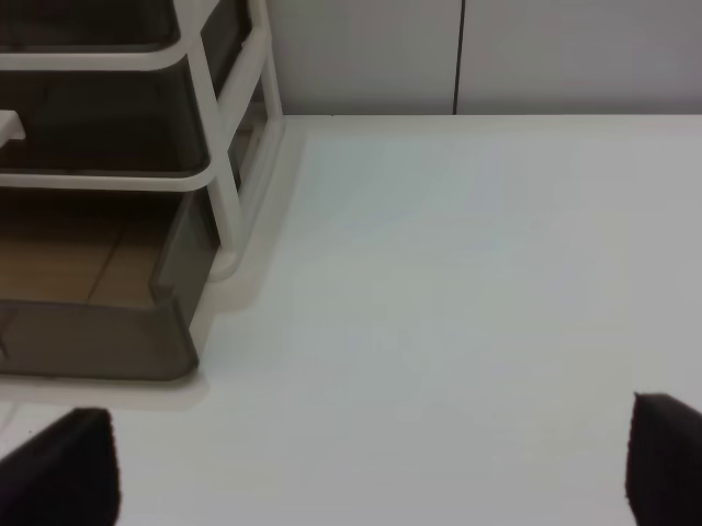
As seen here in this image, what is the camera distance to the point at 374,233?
0.522m

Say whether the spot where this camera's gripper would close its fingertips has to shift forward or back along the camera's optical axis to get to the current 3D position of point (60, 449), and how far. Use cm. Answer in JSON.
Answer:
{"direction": "back", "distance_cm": 2.2}

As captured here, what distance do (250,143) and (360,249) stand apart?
140 millimetres

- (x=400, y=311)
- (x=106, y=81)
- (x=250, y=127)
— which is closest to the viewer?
(x=106, y=81)

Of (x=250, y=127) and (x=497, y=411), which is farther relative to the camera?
(x=250, y=127)

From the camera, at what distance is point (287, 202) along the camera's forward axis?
1.802 feet

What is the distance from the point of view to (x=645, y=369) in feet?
1.413

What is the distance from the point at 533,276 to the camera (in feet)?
1.601

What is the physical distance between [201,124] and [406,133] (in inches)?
9.70

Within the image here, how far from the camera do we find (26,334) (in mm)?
405

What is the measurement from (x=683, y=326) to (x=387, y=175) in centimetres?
25.4

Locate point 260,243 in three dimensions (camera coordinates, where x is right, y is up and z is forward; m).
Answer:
(-0.072, 0.016, 0.518)

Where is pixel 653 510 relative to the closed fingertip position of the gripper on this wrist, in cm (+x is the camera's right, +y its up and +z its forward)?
(4.3, -0.7, -1.9)

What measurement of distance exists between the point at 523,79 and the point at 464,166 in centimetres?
11.4

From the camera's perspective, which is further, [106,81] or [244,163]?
[244,163]

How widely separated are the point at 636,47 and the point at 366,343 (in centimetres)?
36.7

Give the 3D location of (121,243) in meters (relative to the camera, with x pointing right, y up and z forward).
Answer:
(-0.173, 0.015, 0.499)

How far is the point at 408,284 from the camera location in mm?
486

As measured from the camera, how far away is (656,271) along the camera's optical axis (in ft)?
1.602

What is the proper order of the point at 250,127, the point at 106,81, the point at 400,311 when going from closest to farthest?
the point at 106,81 → the point at 400,311 → the point at 250,127

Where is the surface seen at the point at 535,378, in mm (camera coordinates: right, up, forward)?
(116, -73, 429)

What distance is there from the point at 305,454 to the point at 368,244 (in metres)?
0.177

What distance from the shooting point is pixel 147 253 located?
0.490 meters

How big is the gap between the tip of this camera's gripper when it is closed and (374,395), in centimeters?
30.8

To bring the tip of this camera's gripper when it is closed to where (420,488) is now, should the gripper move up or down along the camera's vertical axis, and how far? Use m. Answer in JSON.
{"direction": "down", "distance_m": 0.097}

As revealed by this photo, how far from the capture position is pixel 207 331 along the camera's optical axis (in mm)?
462
